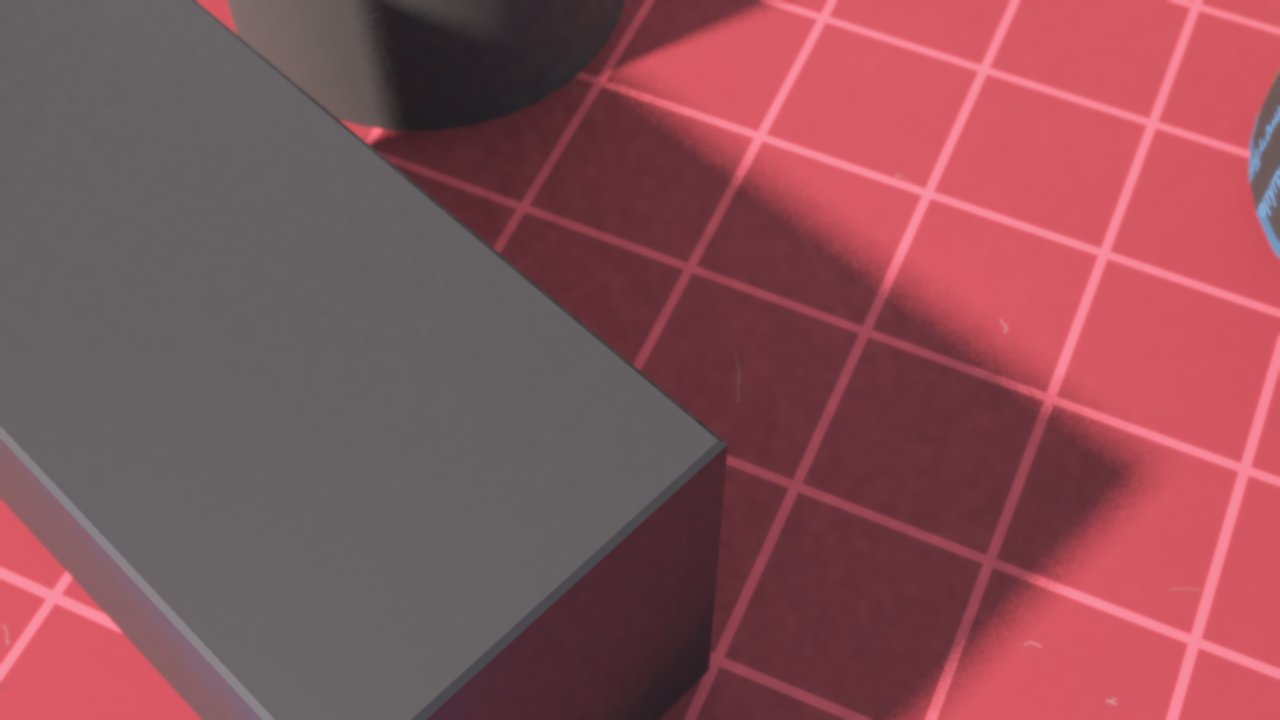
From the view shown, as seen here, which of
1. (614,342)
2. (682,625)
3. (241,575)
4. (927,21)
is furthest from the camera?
(927,21)

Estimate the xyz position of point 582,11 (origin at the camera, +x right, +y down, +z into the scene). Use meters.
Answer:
(-0.010, -0.061, 0.292)

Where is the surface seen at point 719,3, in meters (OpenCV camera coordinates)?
(0.015, -0.067, 0.313)

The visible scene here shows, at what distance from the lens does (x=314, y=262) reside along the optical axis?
0.647 feet

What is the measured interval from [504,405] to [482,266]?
0.020 meters

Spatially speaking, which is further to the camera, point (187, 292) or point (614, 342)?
point (614, 342)

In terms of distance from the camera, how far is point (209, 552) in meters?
0.177

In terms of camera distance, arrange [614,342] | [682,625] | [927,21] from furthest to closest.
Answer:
[927,21] > [614,342] > [682,625]

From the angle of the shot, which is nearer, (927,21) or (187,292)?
(187,292)

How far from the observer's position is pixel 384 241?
199 mm

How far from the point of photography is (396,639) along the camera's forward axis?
0.171m

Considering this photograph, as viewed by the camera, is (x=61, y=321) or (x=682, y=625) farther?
(x=682, y=625)

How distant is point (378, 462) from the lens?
183 mm

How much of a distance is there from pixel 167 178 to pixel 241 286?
0.020 m

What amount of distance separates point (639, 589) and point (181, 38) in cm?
9.4

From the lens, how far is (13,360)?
7.47 inches

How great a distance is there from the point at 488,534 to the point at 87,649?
0.096 meters

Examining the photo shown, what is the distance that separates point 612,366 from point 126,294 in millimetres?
58

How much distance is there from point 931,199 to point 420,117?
0.299 feet

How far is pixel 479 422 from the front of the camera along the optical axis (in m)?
0.185

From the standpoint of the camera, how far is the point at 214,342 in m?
0.191

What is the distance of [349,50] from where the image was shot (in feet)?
0.921

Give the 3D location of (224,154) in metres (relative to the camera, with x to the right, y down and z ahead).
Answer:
(-0.052, -0.026, 0.206)
